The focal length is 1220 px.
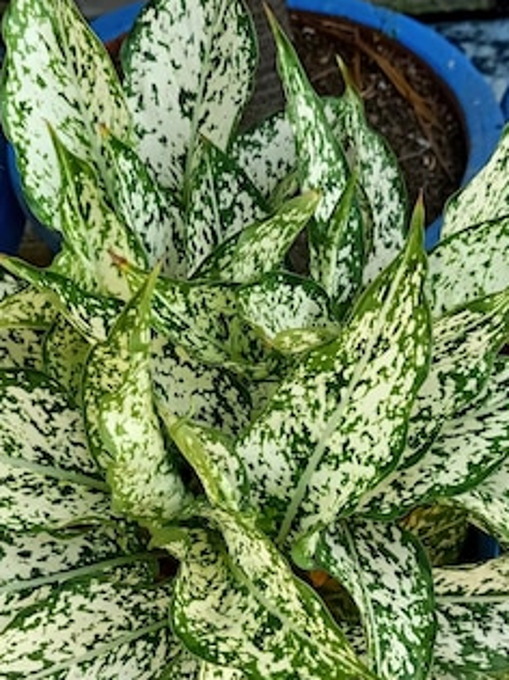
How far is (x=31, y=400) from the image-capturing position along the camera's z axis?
82 cm

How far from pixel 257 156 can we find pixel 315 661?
465 millimetres

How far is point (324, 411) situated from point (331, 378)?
0.02 meters

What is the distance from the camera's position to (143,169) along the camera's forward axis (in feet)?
2.77

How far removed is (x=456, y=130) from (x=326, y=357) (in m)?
0.76

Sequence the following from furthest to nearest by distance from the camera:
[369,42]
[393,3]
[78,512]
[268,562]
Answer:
[393,3] → [369,42] → [78,512] → [268,562]

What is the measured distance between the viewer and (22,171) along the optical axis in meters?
0.81

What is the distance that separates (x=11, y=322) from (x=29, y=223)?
2.08 ft

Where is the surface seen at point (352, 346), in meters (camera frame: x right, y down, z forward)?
(0.06, 0.00, 0.69)

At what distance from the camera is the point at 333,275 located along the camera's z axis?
33.5 inches

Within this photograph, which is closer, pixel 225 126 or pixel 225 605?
pixel 225 605

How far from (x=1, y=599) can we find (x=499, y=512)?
35 cm

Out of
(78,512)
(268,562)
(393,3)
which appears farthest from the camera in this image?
(393,3)

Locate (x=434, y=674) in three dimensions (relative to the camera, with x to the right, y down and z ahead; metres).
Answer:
(0.13, 0.25, 0.88)

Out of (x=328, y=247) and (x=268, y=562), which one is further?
(x=328, y=247)

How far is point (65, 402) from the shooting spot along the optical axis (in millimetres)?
829

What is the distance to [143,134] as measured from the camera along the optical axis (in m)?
0.95

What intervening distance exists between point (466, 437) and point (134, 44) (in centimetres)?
39

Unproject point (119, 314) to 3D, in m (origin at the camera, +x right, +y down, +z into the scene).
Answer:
(-0.08, -0.01, 0.70)

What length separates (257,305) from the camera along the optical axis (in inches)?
30.5

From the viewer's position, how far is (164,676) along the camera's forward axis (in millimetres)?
846

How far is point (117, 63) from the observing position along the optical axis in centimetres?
136

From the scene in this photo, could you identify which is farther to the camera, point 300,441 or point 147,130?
point 147,130
